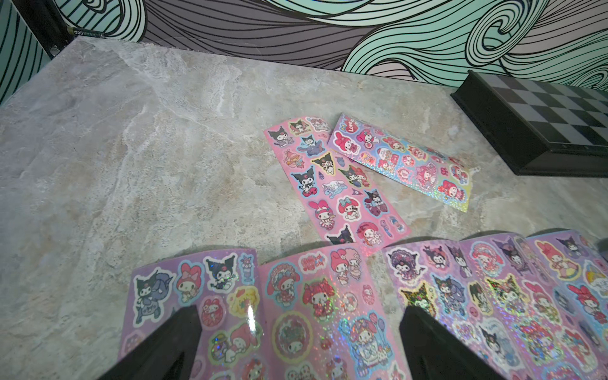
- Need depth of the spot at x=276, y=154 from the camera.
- 24.0 cm
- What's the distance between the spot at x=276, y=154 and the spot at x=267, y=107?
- 8.1 cm
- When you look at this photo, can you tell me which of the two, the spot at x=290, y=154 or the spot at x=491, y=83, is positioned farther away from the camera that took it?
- the spot at x=491, y=83
